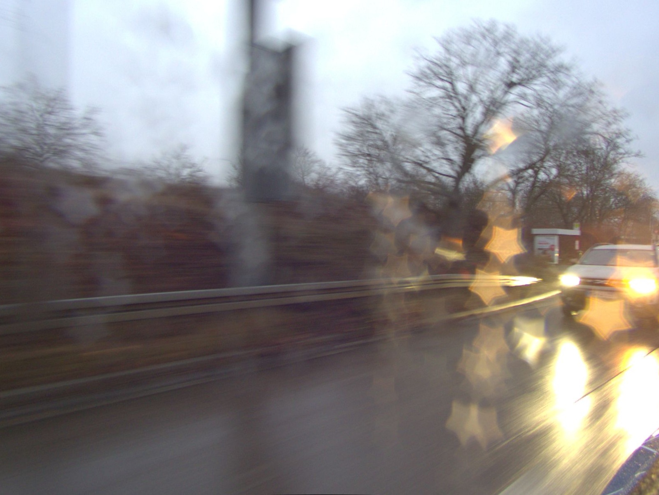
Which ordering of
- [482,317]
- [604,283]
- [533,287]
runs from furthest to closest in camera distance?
[533,287] > [482,317] > [604,283]

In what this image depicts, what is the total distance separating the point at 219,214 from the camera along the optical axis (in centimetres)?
962

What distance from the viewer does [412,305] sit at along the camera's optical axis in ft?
26.7

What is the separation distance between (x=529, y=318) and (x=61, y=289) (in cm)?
857

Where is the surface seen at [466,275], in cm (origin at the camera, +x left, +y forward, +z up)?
(-338, 1013, -66)

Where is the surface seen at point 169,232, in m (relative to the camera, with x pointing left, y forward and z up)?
(3.28, 8.32, 0.31)

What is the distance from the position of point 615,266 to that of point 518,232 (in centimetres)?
2007

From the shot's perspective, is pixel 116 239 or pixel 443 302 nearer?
pixel 116 239

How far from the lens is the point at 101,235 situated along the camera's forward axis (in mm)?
7335

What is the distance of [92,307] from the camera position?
4.71m

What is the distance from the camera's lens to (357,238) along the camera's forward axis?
10.5 meters

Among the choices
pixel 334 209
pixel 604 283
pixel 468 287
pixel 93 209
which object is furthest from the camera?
pixel 334 209

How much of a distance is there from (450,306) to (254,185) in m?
4.80

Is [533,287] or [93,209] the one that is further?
[533,287]

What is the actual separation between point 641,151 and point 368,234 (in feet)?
112

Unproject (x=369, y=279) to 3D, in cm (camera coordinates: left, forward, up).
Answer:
(-75, 768, -58)

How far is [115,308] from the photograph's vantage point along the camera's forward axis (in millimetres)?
4856

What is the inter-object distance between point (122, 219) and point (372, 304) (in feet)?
16.7

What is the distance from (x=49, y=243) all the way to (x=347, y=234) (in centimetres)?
609

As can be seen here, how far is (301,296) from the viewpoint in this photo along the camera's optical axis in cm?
665

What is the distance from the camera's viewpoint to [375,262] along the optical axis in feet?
30.4

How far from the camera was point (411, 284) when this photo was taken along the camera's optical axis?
8616 millimetres

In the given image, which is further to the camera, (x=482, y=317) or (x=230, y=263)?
(x=482, y=317)
